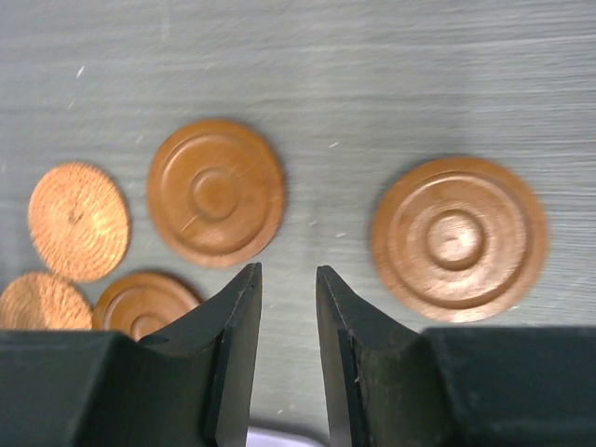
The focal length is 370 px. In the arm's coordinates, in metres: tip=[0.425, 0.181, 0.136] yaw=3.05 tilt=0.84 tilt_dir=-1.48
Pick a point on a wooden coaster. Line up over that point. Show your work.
Wooden coaster: pixel (79, 227)
Where the gripper would land: (324, 244)
Error right in the image ~ -0.203 m
Error up in the image ~ 0.011 m
Image right, in the arm's axes = (cos(yaw), sin(yaw)) = (cos(3.05), sin(3.05)) = (-0.996, 0.091)
Image up, in the arm's axes = (-sin(yaw), cos(yaw)) = (-0.091, -0.996)
Move = error right * image right + error up * image up = -0.203 * (-0.996, 0.091) + 0.011 * (-0.091, -0.996) = (0.201, -0.029) m
New position = tip + move = (0.425, 0.181) + (0.201, -0.029) = (0.626, 0.152) m
Length of the move = sqrt(0.201**2 + (-0.029)**2) = 0.203 m
Lined up to begin with (within 0.02 m)? 0.203 >= 0.02, so no
